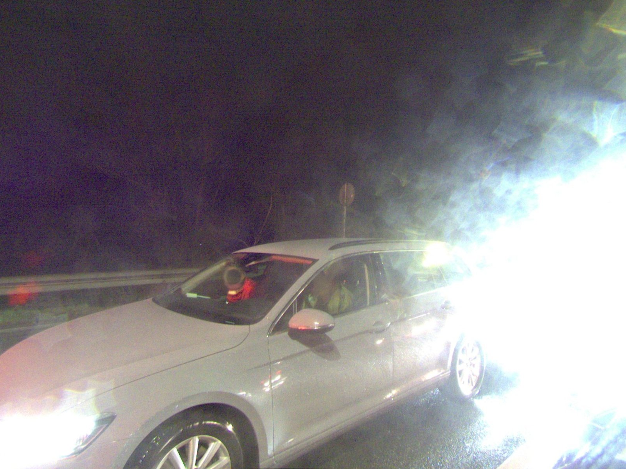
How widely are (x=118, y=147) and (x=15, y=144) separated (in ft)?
10.8

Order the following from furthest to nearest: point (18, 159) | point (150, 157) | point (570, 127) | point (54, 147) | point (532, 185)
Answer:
point (570, 127) → point (532, 185) → point (150, 157) → point (54, 147) → point (18, 159)

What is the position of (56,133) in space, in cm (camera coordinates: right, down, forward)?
(-897, -337, 1295)

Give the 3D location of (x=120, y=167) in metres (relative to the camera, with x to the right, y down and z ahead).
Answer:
(-7.67, -2.58, 14.96)

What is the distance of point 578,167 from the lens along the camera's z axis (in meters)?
37.0

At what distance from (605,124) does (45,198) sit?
5103 centimetres

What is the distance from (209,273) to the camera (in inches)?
139

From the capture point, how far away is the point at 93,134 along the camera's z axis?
13.6 metres

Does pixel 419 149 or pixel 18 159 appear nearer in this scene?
pixel 18 159

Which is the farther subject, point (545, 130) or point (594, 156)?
point (545, 130)

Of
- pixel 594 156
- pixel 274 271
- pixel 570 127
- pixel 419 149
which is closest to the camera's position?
pixel 274 271

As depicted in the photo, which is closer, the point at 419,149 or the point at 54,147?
the point at 54,147

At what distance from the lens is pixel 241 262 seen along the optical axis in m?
3.31

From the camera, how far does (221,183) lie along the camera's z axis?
18760 millimetres

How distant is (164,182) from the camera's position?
17511 millimetres

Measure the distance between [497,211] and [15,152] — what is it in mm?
31368

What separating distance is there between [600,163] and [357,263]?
4158 centimetres

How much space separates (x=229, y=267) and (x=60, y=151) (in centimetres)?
1639

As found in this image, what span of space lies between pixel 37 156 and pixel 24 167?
0.62 metres

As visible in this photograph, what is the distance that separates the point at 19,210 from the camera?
48.5 metres

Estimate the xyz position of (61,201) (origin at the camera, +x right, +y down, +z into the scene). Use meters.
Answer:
(-10.10, -1.28, 14.93)

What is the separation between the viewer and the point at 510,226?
32.0m

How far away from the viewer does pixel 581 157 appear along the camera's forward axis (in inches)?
1451
